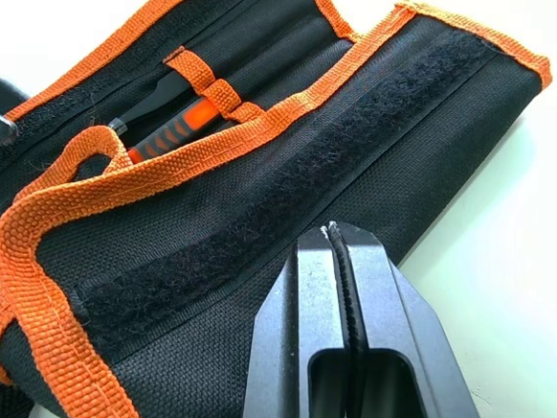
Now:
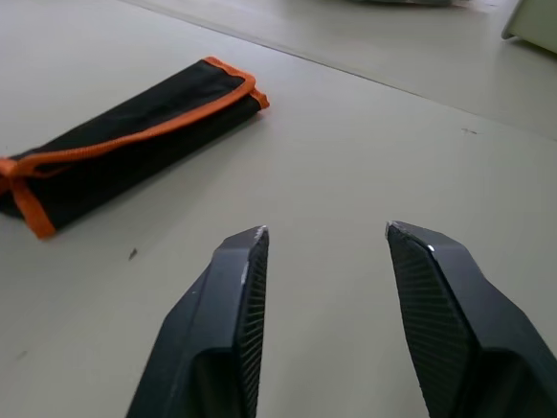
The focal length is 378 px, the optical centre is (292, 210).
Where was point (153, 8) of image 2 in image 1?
out of view
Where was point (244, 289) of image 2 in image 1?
on the gripper
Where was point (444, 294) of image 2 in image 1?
on the gripper
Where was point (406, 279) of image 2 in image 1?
on the gripper
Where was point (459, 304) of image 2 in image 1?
on the gripper
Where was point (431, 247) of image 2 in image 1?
on the gripper
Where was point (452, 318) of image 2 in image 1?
on the gripper
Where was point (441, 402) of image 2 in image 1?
on the gripper
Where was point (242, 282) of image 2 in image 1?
on the gripper
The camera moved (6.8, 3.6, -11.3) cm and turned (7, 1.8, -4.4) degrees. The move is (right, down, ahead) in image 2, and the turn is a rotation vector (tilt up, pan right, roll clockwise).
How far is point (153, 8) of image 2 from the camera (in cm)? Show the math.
In image 1: out of view, so can't triangulate
Estimated depth ≈ 39.6 cm
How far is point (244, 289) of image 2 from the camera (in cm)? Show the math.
In image 1: it moves with the camera, so can't triangulate
Estimated depth ≈ 6.6 cm
